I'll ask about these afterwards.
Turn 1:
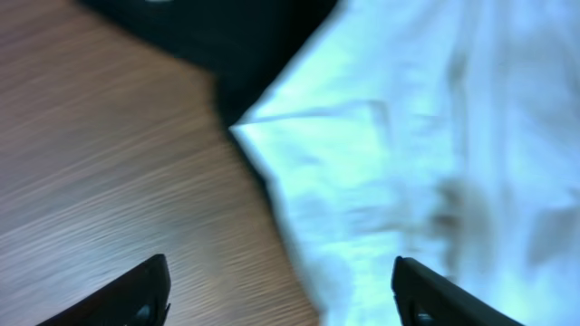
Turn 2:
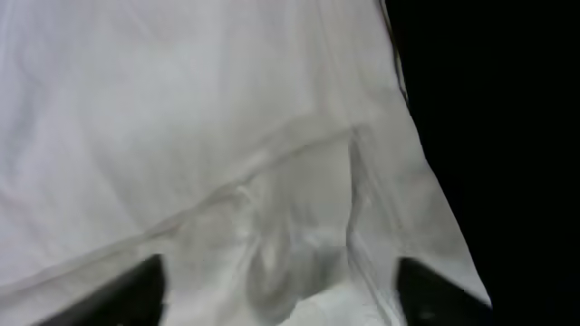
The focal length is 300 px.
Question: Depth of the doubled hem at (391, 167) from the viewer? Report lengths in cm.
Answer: 12.6 cm

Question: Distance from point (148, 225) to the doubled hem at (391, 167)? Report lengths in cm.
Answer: 12.4 cm

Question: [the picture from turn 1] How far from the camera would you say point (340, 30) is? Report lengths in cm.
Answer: 17.5 cm

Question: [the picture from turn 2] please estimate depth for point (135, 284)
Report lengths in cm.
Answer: 7.3 cm

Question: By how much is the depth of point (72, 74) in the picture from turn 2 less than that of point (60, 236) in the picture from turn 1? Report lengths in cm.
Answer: 3.7 cm

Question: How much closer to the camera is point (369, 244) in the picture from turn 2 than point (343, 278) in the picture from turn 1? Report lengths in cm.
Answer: 2.9 cm

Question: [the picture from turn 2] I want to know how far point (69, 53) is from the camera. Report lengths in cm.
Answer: 14.9 cm

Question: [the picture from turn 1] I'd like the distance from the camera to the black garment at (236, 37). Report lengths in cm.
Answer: 17.9 cm

